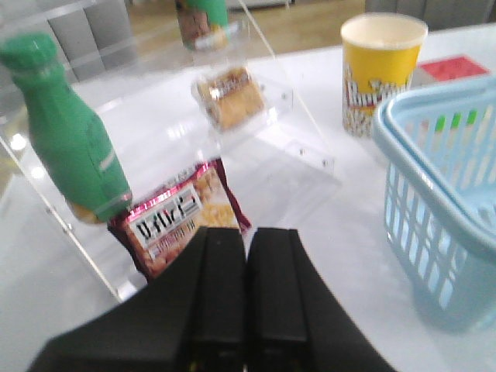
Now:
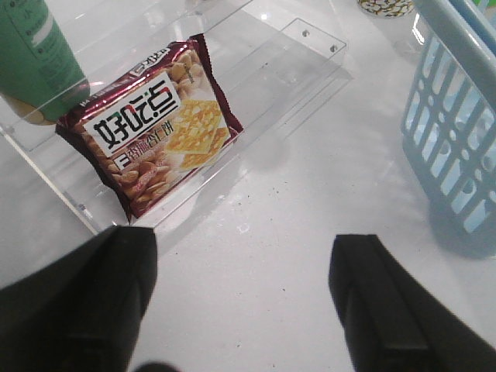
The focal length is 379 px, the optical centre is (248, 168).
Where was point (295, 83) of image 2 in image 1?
[295, 189]
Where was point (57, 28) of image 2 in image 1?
[116, 155]
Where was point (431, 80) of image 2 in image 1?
[396, 187]
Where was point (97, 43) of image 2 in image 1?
[134, 162]
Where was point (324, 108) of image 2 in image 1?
[319, 209]
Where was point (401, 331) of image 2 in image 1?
on the gripper
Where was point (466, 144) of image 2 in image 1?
[426, 235]
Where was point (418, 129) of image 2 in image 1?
[395, 224]
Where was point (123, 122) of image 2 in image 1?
[158, 221]
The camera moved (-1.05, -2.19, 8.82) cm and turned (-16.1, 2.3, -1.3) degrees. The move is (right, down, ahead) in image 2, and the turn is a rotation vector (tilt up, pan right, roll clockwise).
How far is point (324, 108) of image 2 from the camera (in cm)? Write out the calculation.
In image 1: (319, 209)
Lens distortion: small
Corrected for the turn = (319, 209) rotated by (16.1, -2.3, 1.3) degrees = (304, 103)
Parallax in x = 304 - 324 = -20 px
Pixels from centre = 304 - 248 = 56 px
Depth = (focal length * move right - pixels from centre * move ahead) / parallax = (379 * (-1.05) - 56 * 8.82) / (-20) = (-397.95 - 493.92) / (-20) = -891.87 / (-20) = 44.6 cm
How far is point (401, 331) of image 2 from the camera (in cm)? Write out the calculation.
In image 1: it moves with the camera, so can't triangulate
Depth by eye: about 7.3 cm
